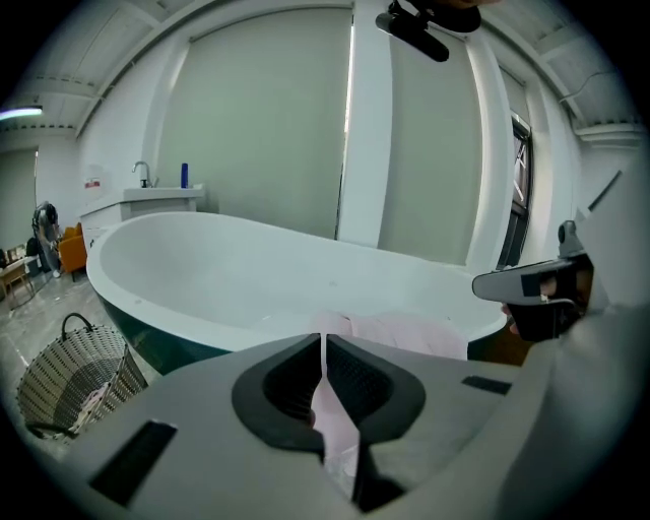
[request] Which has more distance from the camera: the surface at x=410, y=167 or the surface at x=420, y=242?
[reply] The surface at x=420, y=242 is farther.
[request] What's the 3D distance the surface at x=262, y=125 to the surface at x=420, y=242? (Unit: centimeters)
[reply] About 124 centimeters, straight-line.
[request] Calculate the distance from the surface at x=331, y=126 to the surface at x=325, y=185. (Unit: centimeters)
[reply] About 35 centimeters, straight-line.
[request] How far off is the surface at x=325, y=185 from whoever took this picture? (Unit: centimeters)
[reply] 82 centimeters.
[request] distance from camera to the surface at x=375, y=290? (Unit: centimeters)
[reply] About 78 centimeters.
